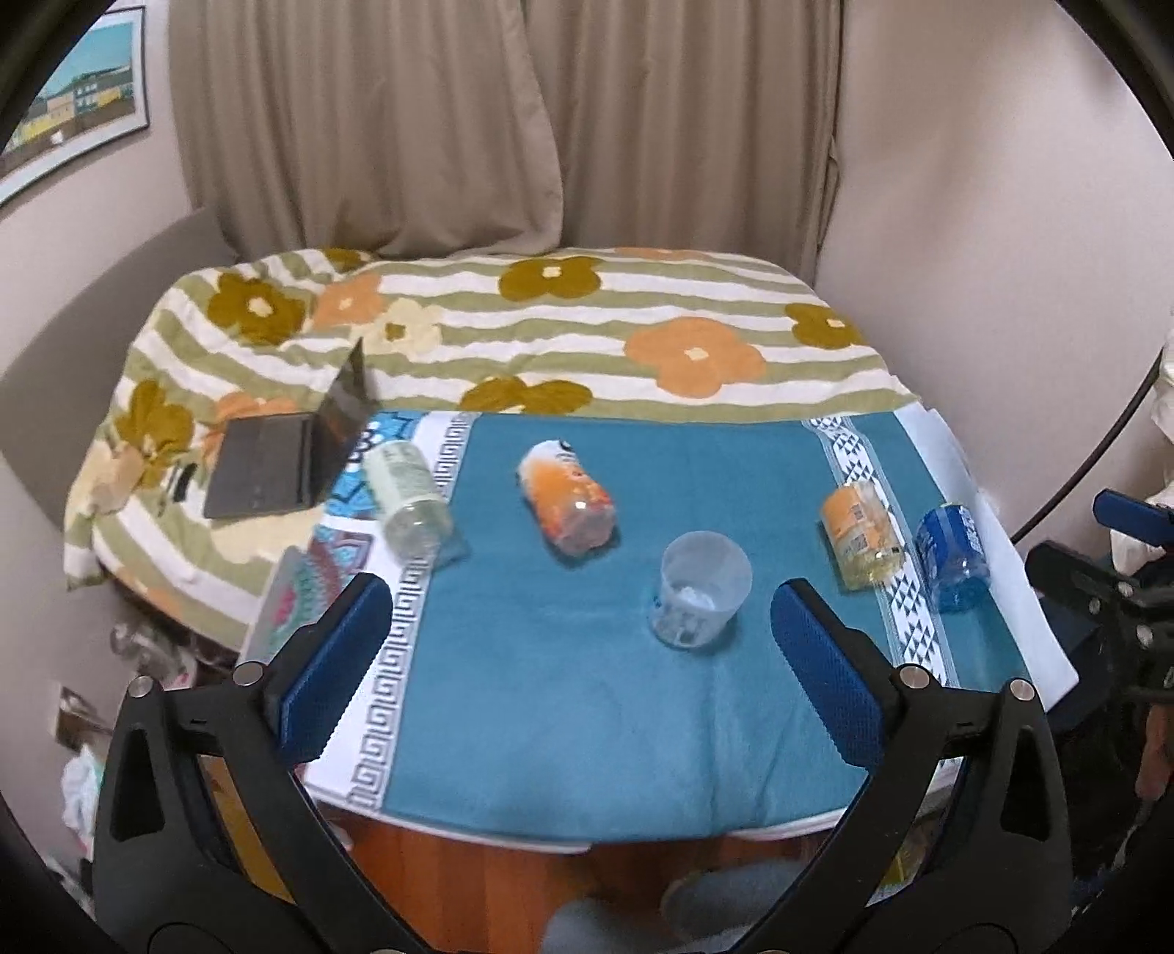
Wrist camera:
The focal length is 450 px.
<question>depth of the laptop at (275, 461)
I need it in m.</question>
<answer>The depth is 0.695 m.</answer>
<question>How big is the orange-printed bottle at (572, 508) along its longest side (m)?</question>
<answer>Maybe 0.099 m.</answer>
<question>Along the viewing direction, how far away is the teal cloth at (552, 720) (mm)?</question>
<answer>I'd estimate 276 mm.</answer>
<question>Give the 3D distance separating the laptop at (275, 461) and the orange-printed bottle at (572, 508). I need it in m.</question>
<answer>Estimated: 0.664 m.</answer>
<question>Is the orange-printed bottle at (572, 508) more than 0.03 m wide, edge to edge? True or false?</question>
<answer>True</answer>
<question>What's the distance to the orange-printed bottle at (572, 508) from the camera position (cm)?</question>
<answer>34.3 cm or so.</answer>
